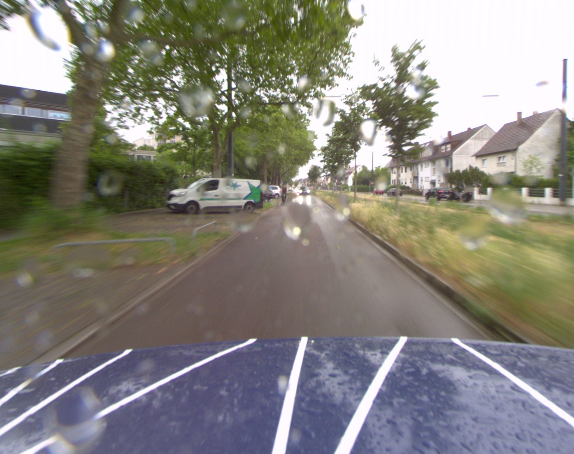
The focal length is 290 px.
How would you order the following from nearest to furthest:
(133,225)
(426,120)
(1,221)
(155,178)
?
1. (426,120)
2. (1,221)
3. (133,225)
4. (155,178)

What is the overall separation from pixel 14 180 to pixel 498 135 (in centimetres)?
5032

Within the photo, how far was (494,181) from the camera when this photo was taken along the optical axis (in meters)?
30.0

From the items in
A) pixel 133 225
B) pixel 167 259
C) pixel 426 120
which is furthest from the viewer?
pixel 133 225

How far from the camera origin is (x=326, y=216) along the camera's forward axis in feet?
55.1

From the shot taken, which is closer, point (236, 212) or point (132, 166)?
point (132, 166)

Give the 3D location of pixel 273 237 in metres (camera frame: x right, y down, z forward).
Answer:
(-0.41, 0.32, 9.92)

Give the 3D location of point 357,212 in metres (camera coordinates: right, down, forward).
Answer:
(2.90, -0.60, 11.87)

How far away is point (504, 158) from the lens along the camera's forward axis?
1367 inches

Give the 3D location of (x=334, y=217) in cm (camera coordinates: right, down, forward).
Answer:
(263, -54, 1592)

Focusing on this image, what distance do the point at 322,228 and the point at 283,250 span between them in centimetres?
451

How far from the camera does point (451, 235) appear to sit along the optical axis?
729cm

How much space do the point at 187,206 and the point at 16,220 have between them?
6235mm

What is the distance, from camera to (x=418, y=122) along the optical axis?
774 centimetres

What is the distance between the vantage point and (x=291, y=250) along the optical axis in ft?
26.1

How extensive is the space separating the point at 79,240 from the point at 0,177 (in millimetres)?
5220

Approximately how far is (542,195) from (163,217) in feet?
96.7

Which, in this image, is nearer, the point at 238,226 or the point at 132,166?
the point at 238,226

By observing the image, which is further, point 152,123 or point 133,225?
point 152,123

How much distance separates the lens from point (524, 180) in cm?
2645

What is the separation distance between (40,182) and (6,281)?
22.0ft

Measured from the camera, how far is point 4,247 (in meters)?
6.78

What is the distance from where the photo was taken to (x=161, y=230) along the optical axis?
35.4 ft
